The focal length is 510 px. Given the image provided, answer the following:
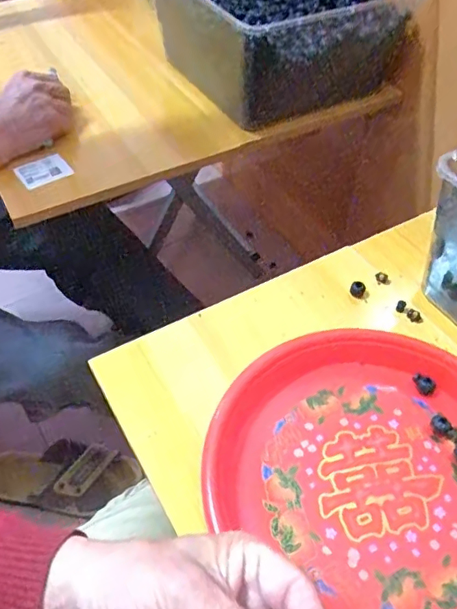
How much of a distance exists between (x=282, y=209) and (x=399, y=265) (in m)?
0.608

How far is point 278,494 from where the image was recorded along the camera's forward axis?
1.250 ft

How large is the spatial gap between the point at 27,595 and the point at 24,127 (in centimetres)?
54.7

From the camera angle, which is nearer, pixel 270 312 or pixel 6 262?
pixel 270 312

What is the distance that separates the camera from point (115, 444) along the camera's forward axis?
35.25 inches

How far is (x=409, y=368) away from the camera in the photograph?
0.441 meters

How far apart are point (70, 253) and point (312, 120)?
1.489 ft

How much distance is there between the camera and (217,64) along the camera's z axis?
2.375ft

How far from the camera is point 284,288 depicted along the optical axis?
517 millimetres

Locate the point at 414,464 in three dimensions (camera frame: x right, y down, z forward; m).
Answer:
(0.145, 0.124, 0.396)

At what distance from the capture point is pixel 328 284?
521 mm

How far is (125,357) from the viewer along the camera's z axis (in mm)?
472

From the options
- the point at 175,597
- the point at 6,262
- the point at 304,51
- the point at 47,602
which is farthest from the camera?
the point at 6,262

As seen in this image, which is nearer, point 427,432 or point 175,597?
point 175,597

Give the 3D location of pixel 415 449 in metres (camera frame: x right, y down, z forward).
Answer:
(0.149, 0.115, 0.405)

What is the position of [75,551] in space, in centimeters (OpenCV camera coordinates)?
(-7.8, 12.7, 26.2)

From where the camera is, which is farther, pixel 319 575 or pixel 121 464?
pixel 121 464

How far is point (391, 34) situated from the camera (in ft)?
2.385

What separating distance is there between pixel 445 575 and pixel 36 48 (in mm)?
1099

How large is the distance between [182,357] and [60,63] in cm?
84.1

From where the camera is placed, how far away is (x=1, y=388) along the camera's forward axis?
0.660 metres

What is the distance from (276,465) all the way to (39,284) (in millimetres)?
626

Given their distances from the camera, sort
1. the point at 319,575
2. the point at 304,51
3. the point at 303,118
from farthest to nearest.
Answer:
the point at 303,118 > the point at 304,51 > the point at 319,575
